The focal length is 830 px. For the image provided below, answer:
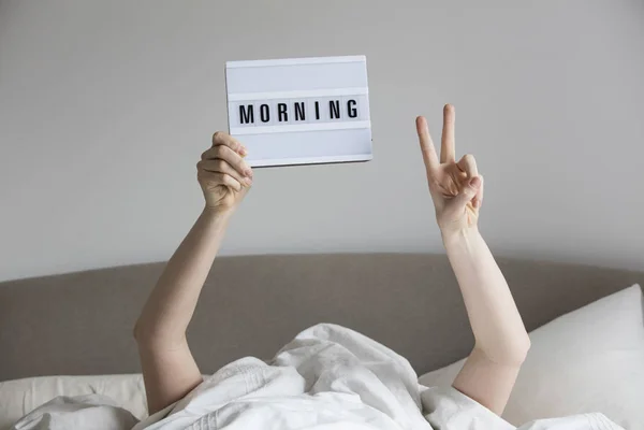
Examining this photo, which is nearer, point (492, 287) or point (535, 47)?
point (492, 287)

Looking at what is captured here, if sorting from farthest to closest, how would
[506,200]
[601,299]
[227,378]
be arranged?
[506,200]
[601,299]
[227,378]

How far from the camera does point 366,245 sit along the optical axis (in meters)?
2.09

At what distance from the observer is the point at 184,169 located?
2090mm

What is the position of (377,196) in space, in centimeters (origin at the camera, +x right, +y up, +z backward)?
(14, 5, -208)

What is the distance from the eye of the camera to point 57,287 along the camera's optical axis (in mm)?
2027

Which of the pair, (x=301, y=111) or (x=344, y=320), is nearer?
(x=301, y=111)

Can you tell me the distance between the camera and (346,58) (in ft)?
4.80

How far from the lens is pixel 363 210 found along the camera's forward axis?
2.08m

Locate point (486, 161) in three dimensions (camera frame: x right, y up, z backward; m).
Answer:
(0.41, 0.13, -2.05)

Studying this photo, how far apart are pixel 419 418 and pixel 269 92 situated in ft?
1.96

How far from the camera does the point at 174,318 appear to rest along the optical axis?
4.50ft

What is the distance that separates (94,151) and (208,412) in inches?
41.9

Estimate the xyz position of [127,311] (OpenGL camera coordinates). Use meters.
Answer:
(-0.47, -0.23, -1.99)

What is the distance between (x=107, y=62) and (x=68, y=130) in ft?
0.65

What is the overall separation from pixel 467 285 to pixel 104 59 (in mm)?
1201

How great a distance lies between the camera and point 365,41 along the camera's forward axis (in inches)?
81.3

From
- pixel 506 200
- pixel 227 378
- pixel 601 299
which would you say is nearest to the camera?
pixel 227 378

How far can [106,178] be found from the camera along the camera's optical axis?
6.91 ft

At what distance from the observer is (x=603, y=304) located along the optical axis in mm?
1720

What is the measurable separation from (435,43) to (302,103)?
730 millimetres

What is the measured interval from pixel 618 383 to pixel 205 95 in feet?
3.87

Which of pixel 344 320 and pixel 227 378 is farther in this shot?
pixel 344 320
